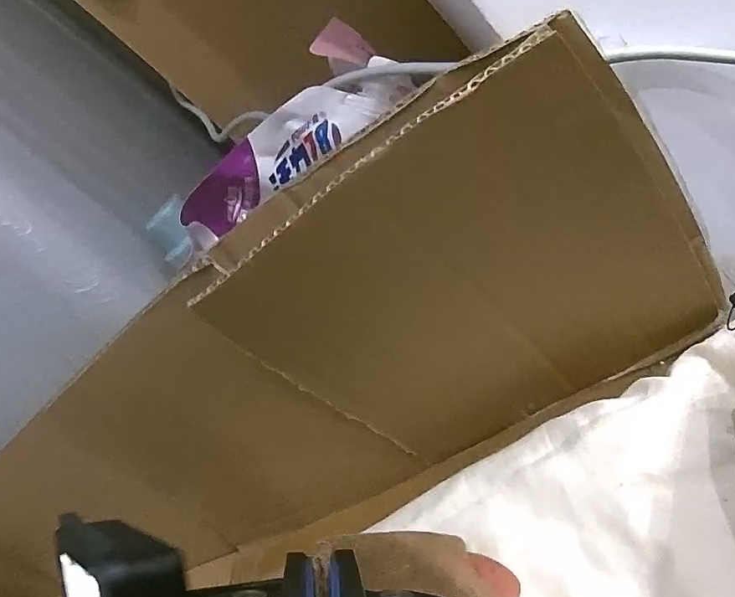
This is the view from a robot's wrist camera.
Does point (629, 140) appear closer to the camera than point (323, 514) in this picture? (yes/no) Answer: yes
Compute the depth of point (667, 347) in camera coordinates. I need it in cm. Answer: 34.8cm
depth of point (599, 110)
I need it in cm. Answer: 26.8cm
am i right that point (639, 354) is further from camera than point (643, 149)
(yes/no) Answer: yes
